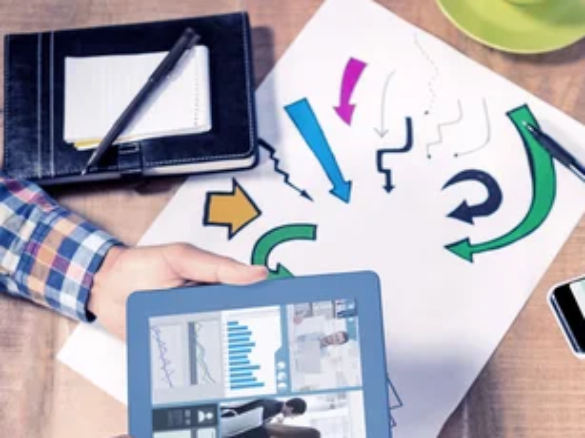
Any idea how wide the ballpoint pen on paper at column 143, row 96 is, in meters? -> Approximately 0.010 m.
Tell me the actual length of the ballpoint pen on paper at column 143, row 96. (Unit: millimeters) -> Maybe 141 mm.
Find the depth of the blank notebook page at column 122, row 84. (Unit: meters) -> Roughly 1.155 m.
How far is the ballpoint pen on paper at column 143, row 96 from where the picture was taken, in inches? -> Its depth is about 45.1 in.
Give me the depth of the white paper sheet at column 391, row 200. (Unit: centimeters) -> It's 116.3 cm away.
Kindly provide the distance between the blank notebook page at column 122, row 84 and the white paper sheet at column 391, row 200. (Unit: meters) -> I'd say 0.229 m.
